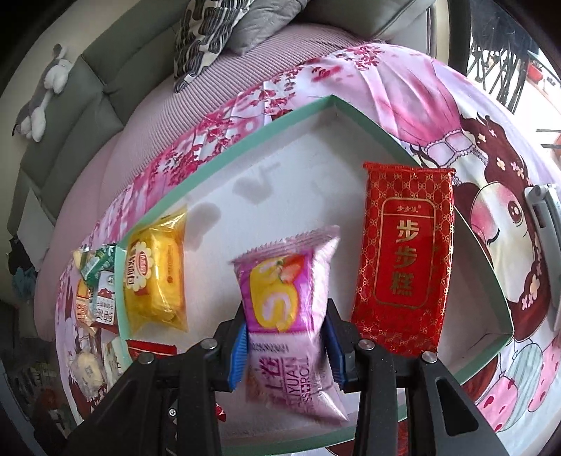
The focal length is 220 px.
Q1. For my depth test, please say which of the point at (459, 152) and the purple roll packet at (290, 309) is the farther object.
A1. The point at (459, 152) is deeper.

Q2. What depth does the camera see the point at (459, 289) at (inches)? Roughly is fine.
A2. The depth is 4 inches.

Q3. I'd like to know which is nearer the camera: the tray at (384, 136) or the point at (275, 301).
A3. The point at (275, 301) sits closer.

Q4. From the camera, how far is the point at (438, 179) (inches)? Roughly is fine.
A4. The depth is 4 inches.

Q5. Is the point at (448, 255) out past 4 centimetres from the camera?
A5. Yep.

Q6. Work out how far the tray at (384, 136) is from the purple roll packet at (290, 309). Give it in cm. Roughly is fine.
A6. Roughly 14 centimetres in a straight line.

